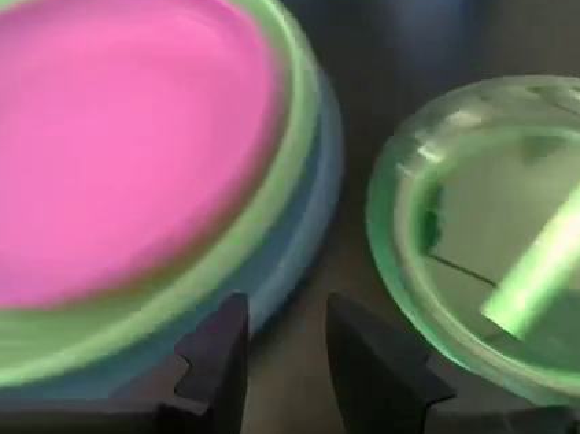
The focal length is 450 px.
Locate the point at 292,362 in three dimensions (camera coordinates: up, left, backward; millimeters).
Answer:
(-59, -1, -180)

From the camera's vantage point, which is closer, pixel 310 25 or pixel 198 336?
pixel 198 336

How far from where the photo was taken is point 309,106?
0.186m

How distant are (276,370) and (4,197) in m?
0.138

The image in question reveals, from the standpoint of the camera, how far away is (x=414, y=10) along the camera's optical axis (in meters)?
0.280

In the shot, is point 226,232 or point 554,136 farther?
point 554,136

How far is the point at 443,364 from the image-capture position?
71 millimetres

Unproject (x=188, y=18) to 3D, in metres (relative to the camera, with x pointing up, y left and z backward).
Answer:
(0.098, 0.051, -0.219)

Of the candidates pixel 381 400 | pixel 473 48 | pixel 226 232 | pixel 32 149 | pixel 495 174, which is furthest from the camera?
pixel 473 48

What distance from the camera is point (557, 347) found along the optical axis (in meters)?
0.179

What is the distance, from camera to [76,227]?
17.0cm

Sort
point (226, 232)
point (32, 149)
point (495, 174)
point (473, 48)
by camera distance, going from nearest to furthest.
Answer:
point (226, 232) < point (32, 149) < point (495, 174) < point (473, 48)

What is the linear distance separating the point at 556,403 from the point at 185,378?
159 millimetres

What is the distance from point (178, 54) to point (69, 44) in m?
0.062

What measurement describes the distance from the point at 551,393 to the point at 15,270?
0.204 meters

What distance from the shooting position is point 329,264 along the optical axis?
0.201 m

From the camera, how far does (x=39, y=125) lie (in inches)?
7.93

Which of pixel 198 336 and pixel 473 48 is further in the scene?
pixel 473 48

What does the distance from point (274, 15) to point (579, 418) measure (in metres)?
0.200

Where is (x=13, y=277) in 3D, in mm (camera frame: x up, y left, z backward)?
(-23, 104, -156)

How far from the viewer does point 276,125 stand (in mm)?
180

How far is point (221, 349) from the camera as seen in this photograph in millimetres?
71

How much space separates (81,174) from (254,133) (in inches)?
3.10
